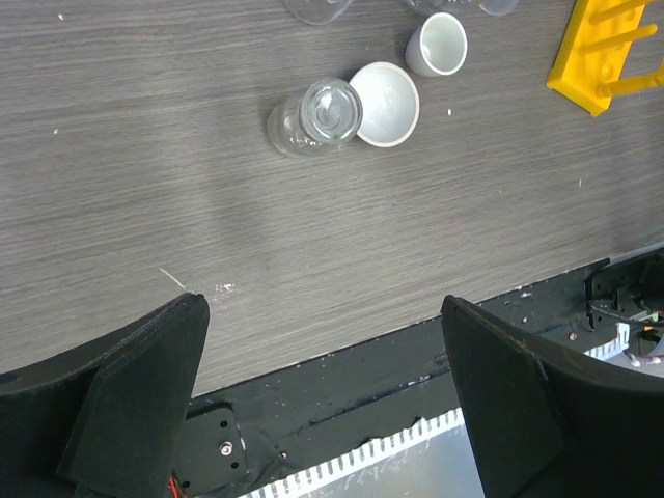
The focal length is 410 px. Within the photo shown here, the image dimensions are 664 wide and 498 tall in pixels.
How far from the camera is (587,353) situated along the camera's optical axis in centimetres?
48.6

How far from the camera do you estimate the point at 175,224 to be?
30.4 centimetres

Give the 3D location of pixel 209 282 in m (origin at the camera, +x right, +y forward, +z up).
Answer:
(-0.097, 0.319, -0.025)

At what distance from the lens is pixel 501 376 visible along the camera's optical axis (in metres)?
0.099

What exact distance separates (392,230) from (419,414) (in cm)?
19.0

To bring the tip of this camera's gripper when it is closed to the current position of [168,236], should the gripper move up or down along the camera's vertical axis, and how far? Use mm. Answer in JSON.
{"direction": "up", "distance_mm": 30}

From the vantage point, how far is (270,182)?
12.75 inches

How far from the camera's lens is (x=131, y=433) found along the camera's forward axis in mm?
91

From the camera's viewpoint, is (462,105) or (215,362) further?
(462,105)

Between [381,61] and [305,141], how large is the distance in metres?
0.128

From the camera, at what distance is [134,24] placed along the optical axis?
0.902 feet

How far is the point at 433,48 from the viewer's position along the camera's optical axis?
33.4 cm

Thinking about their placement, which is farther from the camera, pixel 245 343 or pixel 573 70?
pixel 573 70

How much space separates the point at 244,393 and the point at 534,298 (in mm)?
320

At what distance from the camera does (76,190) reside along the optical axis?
0.278 metres

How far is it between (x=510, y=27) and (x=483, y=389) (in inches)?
15.36

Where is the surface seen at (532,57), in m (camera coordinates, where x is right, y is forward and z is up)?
(0.196, 0.396, 0.190)

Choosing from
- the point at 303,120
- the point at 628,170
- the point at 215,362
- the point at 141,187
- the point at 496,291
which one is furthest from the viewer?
the point at 628,170

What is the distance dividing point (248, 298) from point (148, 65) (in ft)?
0.607

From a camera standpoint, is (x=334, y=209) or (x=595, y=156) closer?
(x=334, y=209)

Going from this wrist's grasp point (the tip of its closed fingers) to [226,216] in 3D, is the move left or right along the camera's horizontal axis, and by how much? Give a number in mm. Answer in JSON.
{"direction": "left", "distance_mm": 79}

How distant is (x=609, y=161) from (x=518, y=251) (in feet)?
0.518

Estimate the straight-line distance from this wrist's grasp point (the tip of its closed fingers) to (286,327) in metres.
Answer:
0.206

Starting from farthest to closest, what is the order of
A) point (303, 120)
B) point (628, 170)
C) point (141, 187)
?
point (628, 170) → point (141, 187) → point (303, 120)

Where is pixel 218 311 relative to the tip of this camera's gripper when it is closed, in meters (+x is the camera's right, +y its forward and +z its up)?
(-0.088, 0.175, -0.030)

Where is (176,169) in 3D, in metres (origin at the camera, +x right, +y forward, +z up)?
(-0.115, 0.298, 0.060)

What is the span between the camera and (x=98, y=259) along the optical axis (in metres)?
0.289
